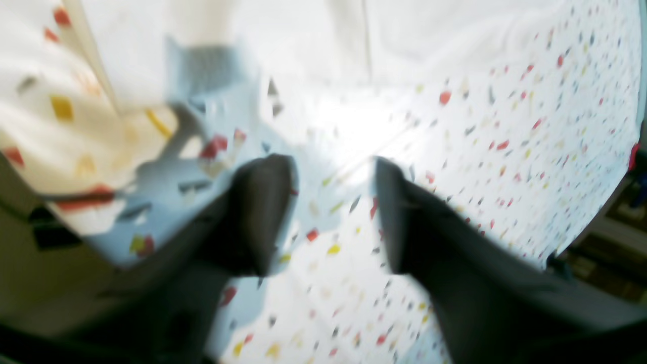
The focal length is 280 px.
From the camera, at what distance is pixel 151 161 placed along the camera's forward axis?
13.5 centimetres

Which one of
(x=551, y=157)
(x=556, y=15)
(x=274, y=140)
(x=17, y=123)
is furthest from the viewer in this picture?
(x=551, y=157)

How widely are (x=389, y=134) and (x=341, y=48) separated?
71mm

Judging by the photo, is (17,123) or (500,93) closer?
(17,123)

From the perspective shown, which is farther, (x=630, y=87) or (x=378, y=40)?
(x=630, y=87)

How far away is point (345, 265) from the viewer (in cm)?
22.7

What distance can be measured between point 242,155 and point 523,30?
25.5cm

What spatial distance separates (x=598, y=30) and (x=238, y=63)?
38.6cm

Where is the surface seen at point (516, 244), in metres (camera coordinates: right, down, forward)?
(0.262, 0.085, 0.374)

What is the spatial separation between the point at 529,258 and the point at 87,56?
53.4 centimetres

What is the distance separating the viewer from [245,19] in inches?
5.21

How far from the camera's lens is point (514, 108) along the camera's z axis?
26.5 centimetres

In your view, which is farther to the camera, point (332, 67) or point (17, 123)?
point (332, 67)

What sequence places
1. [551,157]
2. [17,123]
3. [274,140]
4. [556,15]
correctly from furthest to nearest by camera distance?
[551,157] > [556,15] > [274,140] > [17,123]

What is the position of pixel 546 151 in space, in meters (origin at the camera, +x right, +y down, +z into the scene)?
(0.265, -0.036, 0.328)

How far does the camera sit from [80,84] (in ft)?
0.37

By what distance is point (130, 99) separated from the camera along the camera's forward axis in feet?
0.40

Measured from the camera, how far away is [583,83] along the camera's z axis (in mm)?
314

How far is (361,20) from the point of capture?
161 millimetres

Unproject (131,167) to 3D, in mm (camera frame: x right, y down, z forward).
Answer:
(-92, -7, 132)

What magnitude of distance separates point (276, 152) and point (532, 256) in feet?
1.45

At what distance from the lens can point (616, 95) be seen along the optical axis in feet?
1.23

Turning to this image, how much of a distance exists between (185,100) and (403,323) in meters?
0.29
